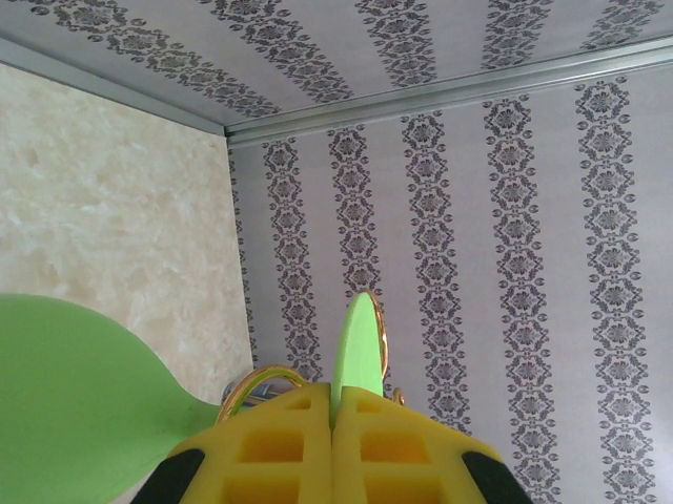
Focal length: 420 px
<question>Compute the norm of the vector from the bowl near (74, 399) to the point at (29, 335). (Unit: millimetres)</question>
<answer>24</answer>
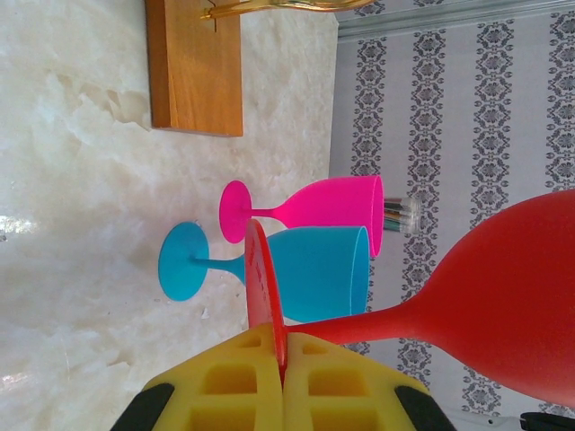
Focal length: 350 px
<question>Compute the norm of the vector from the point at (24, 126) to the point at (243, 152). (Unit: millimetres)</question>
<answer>260</answer>
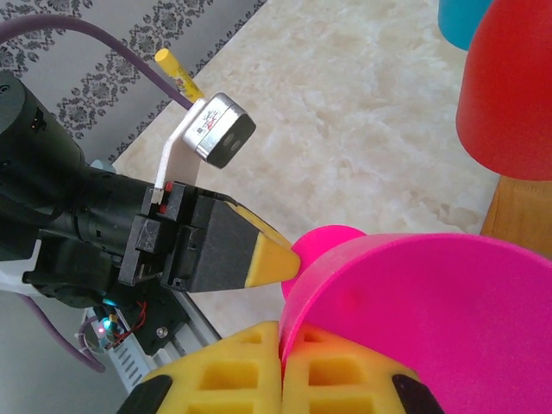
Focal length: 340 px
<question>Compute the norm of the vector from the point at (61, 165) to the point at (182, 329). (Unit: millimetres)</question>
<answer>291</answer>
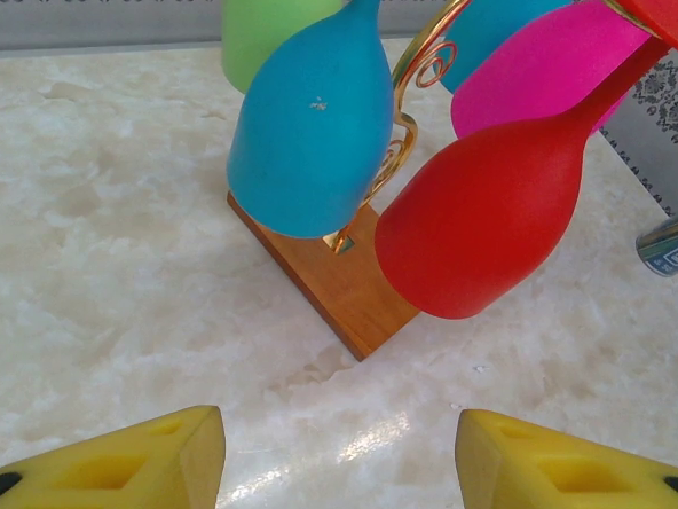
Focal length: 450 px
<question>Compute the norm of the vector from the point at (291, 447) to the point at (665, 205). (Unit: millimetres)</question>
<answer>721</answer>
